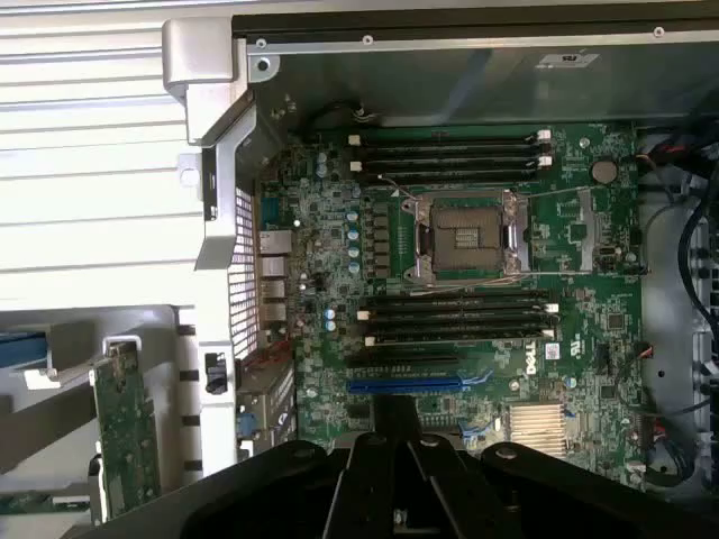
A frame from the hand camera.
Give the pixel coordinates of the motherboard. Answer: 562,225
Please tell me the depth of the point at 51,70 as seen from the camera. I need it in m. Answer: Its depth is about 0.373 m.
